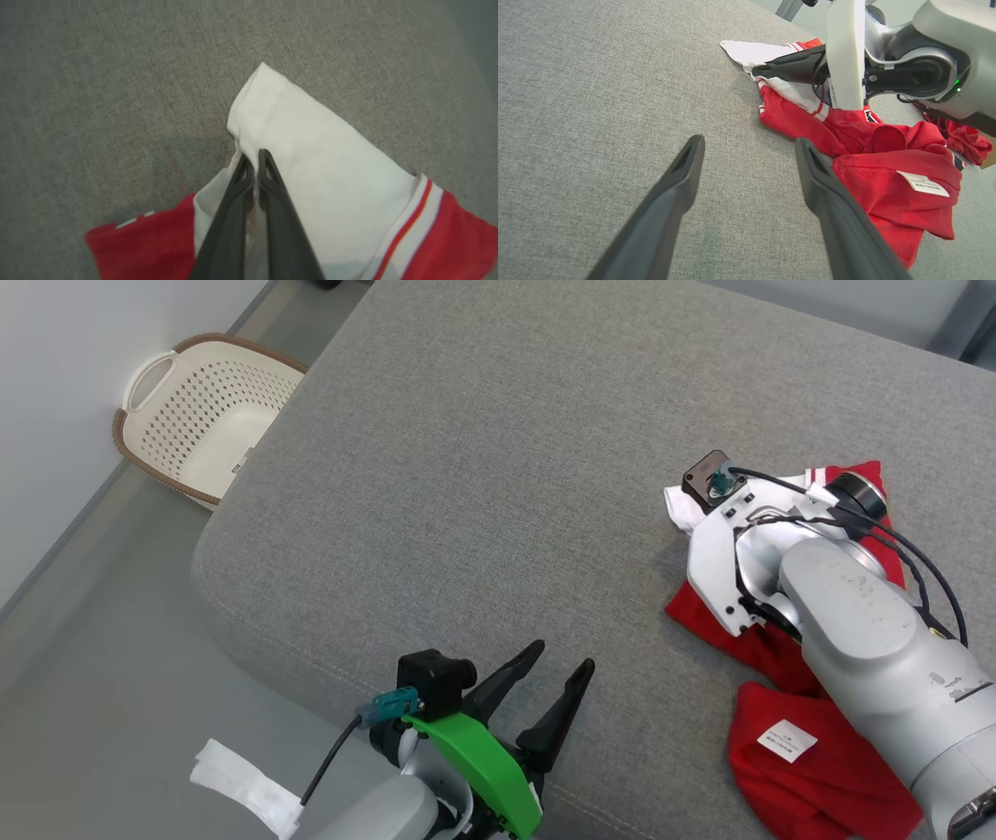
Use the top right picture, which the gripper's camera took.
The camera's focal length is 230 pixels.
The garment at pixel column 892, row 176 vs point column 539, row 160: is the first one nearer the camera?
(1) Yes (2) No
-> 2
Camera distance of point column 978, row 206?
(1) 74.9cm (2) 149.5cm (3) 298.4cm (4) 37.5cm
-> 4
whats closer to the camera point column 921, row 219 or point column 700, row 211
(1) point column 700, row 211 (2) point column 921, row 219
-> 1
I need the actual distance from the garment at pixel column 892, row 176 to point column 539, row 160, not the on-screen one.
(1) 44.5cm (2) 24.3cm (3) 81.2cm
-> 2
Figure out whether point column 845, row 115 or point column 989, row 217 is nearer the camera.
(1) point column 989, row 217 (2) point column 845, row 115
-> 2
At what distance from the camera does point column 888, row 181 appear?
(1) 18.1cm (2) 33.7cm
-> 1
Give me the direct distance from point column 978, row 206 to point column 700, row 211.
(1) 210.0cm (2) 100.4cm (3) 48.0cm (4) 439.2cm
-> 3
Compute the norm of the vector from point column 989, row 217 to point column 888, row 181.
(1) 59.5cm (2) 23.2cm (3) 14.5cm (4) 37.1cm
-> 4
